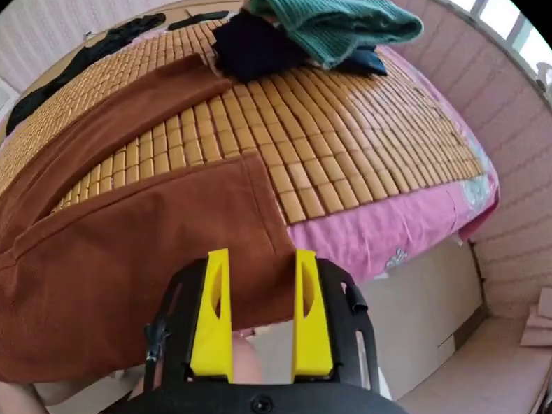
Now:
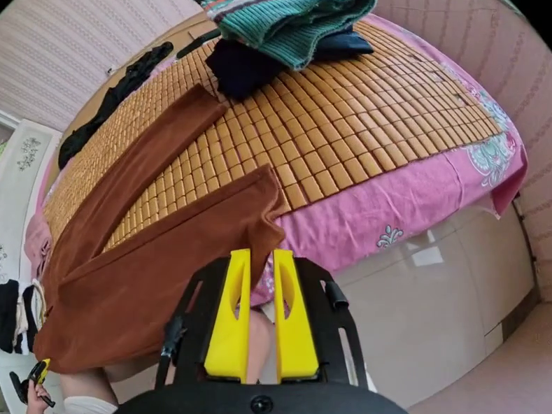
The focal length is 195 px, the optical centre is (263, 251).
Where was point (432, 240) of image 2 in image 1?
hidden
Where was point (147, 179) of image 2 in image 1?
[102, 151]
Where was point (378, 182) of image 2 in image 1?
[395, 202]
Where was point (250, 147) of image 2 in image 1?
[253, 135]
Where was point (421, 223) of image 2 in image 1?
[422, 247]
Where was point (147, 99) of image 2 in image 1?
[122, 63]
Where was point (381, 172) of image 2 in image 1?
[398, 193]
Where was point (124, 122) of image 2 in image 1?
[88, 85]
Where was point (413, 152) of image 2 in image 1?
[423, 178]
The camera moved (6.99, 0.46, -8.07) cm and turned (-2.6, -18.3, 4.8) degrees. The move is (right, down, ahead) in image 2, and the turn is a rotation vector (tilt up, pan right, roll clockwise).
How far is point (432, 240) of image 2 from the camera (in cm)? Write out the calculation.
Match in image 1: hidden, so can't triangulate
Depth: about 60.4 cm
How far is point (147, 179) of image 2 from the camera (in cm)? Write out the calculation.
Match in image 1: (102, 151)
Lens distortion: too large to triangulate
Depth: about 36.5 cm
